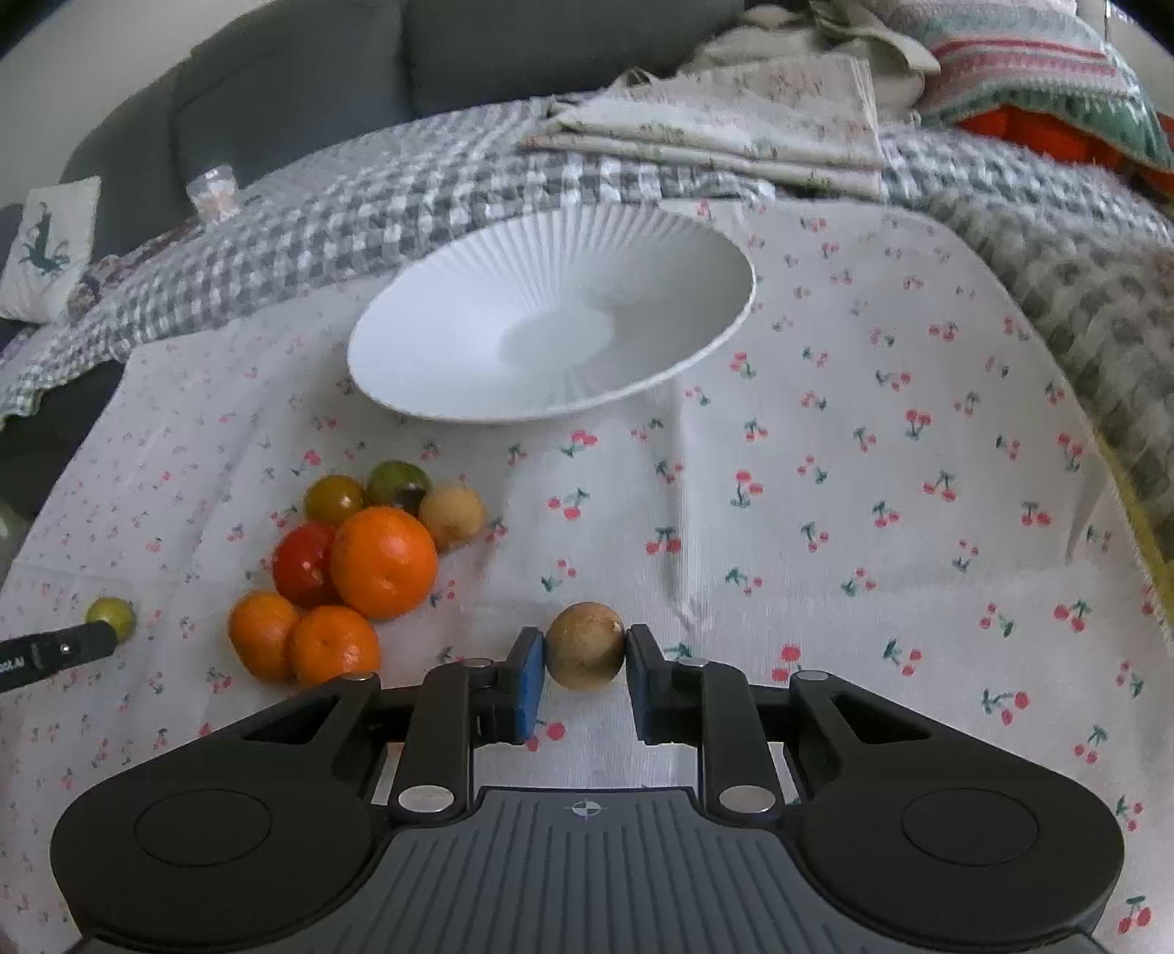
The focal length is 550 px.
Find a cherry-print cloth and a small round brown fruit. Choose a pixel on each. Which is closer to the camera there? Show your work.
Cherry-print cloth: at (878, 492), depth ≈ 19.4 cm
Small round brown fruit: at (585, 637), depth ≈ 13.5 cm
Comparison: 13.5 < 19.4
Closer: small round brown fruit
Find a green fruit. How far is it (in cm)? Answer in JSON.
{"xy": [401, 485], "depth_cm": 21.9}
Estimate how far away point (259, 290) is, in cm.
42.1
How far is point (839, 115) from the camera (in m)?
0.358
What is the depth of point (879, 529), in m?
0.184
